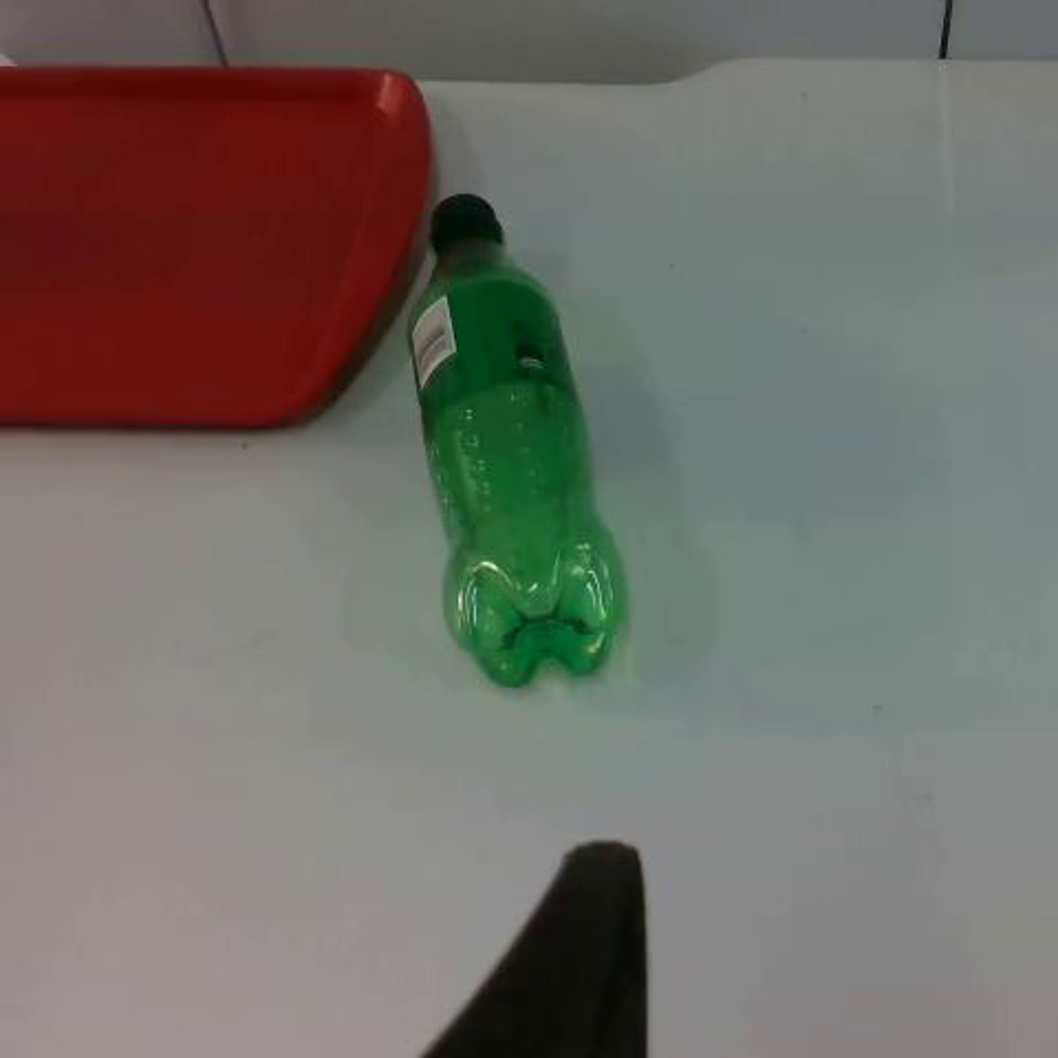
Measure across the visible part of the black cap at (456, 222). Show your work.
Physical span ≈ 2.6 cm
Edge pixels: (433, 226), (494, 216)
Span in pixels = sqrt((494 - 433)^2 + (226 - 216)^2) = 62 px
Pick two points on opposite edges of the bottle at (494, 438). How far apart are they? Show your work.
Physical span ≈ 5.9 cm
Edge pixels: (426, 447), (585, 427)
Span in pixels = sqrt((585 - 426)^2 + (447 - 427)^2) = 160 px
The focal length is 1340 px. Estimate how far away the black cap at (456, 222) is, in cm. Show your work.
Depth = focal length * physical span / span in pixels = 1340 * 2.6 / 62 = 56.2 cm
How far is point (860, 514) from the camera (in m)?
0.526
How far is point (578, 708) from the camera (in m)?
0.470
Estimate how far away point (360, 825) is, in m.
0.442
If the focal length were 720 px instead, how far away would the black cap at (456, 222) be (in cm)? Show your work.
Depth = focal length * physical span / span in pixels = 720 * 2.6 / 62 = 30.2 cm
